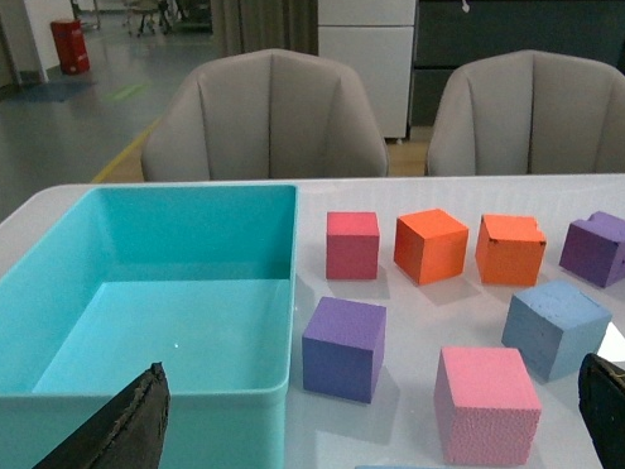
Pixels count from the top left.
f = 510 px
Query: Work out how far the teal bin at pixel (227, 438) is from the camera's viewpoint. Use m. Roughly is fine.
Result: Its depth is about 0.32 m.
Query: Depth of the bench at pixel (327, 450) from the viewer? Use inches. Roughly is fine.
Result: Roughly 15 in from the viewpoint.
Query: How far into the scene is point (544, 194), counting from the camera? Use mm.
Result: The depth is 806 mm.
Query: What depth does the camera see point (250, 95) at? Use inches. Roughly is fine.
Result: Point (250, 95) sits about 41 in away.
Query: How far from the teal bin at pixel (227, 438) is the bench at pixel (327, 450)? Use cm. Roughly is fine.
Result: Around 10 cm.
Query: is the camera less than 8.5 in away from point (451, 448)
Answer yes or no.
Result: no
